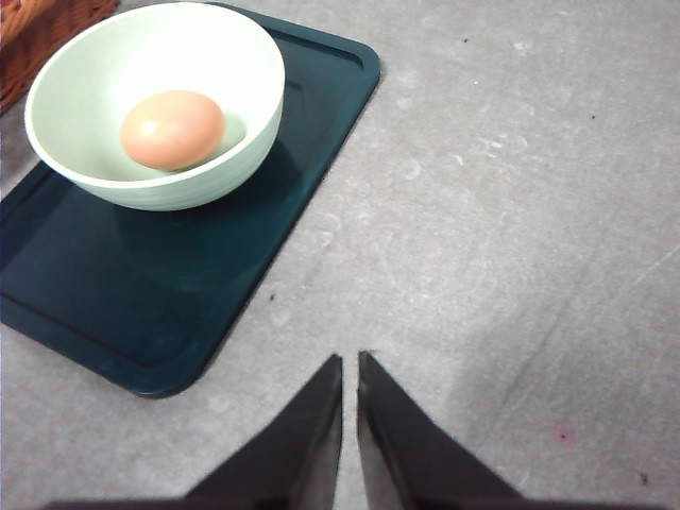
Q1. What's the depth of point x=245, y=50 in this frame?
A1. 277 millimeters

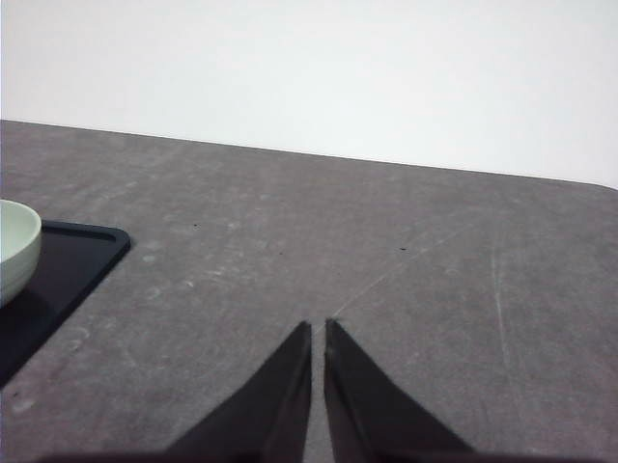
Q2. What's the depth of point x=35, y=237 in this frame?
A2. 309 millimeters

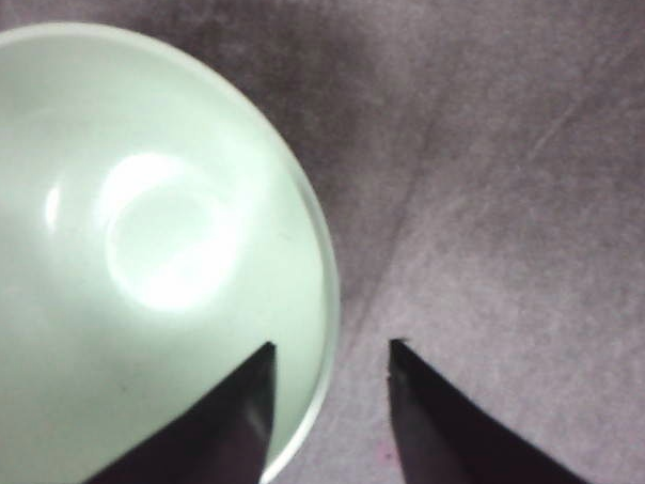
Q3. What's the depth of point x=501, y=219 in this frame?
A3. 160 millimeters

